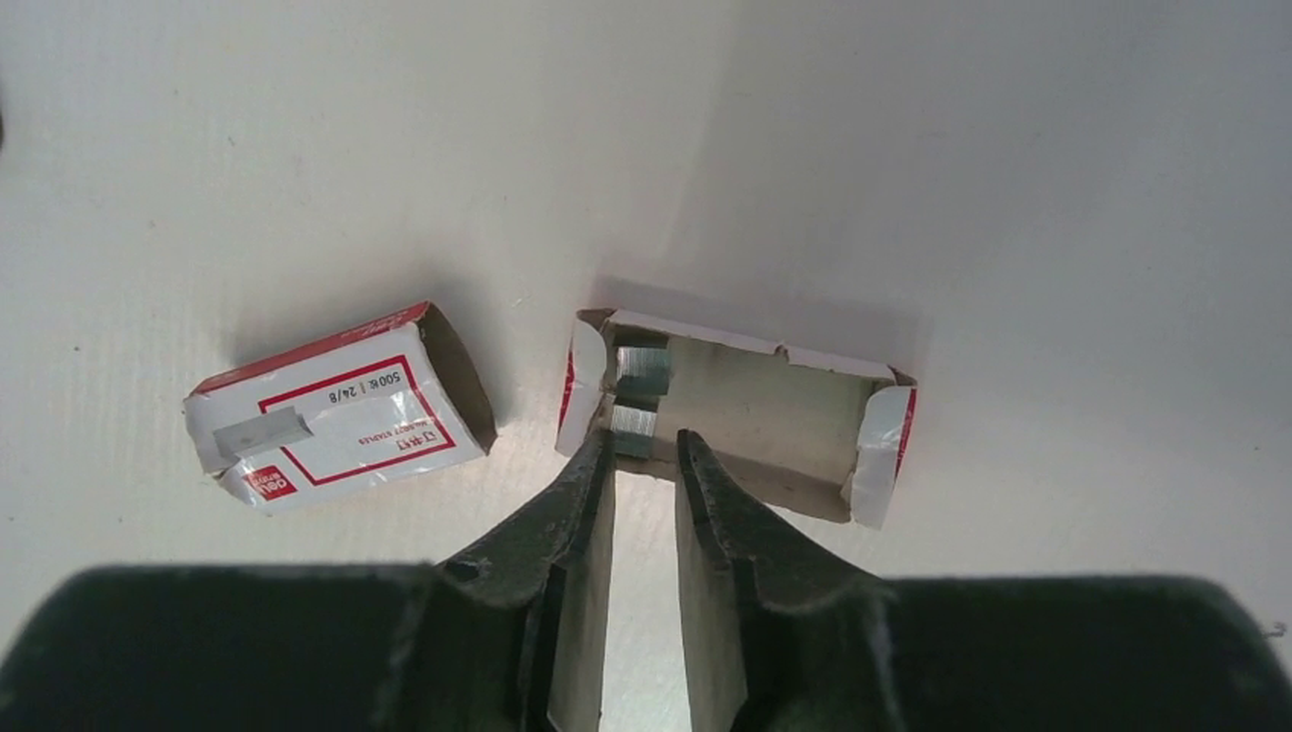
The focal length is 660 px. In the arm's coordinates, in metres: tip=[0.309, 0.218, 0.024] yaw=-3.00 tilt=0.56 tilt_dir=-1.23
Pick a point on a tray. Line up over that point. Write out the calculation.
Tray: pixel (762, 420)
Spot straight below the gripper: (650, 417)
Gap right in the picture ≈ 0.027 m
Gap up in the picture ≈ 0.001 m
Picture right, in the arm's axes = (cos(yaw), sin(yaw)) = (cos(-3.00), sin(-3.00)) = (-0.990, -0.141)
Picture up, in the arm's axes = (-sin(yaw), cos(yaw)) = (0.141, -0.990)
Move = gap right × picture right + gap up × picture up = 0.027 × (-0.990, -0.141) + 0.001 × (0.141, -0.990) = (-0.027, -0.005) m
New position = tip + move = (0.309, 0.218) + (-0.027, -0.005) = (0.282, 0.213) m
Length of the move = √((-0.027)² + (-0.005)²) = 0.027 m
Lined up before the move (within 0.02 m)? 0.027 ≥ 0.02, so no
